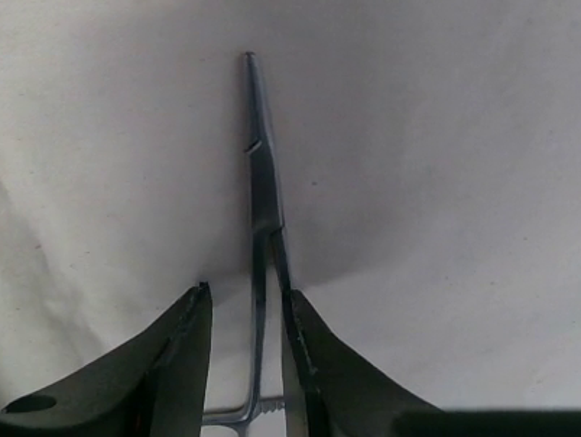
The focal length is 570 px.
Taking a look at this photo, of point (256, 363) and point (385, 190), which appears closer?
point (385, 190)

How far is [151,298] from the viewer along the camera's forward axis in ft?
0.476

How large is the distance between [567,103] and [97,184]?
0.113m

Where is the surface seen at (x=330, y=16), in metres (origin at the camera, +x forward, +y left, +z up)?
(0.116, -0.008, 0.041)

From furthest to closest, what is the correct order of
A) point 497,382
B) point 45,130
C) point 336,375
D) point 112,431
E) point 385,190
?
1. point 497,382
2. point 385,190
3. point 45,130
4. point 336,375
5. point 112,431

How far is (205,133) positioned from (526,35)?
0.244ft

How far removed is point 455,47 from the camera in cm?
12.6

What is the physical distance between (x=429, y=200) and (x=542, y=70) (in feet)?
0.131

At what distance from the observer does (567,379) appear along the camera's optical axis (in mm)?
209

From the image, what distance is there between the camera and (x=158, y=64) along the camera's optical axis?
11.3cm

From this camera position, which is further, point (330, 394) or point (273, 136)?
point (273, 136)

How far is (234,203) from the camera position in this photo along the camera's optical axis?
135 millimetres

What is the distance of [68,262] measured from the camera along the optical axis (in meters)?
0.133

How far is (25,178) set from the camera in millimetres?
119

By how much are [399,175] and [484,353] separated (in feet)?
0.271

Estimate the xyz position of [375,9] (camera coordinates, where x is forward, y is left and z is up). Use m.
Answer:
(0.117, -0.017, 0.043)

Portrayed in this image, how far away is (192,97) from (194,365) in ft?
0.184

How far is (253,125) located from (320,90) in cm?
1.6

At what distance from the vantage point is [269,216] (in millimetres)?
138

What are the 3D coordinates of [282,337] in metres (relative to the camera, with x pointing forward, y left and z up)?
(0.162, 0.002, -0.034)

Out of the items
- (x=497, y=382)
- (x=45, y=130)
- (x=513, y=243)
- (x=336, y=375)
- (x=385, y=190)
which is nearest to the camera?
(x=336, y=375)

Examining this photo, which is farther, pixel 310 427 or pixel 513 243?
pixel 513 243

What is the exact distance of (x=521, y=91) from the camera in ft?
0.445
